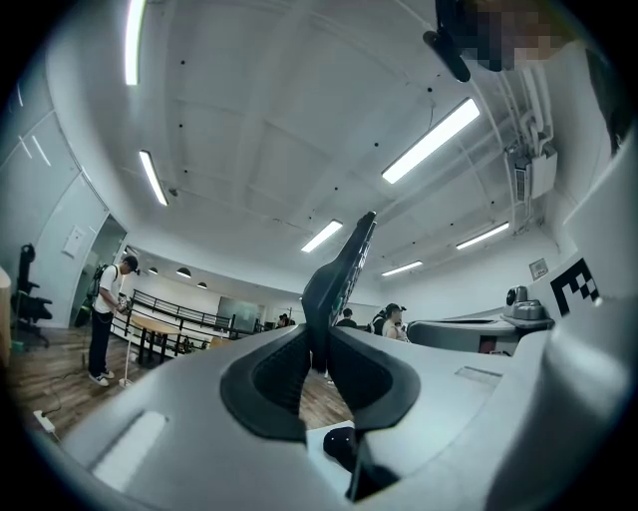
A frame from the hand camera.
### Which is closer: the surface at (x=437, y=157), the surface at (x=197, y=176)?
surface at (x=437, y=157)

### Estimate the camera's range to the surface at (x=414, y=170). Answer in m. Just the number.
2.06

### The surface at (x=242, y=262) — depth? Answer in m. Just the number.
3.62

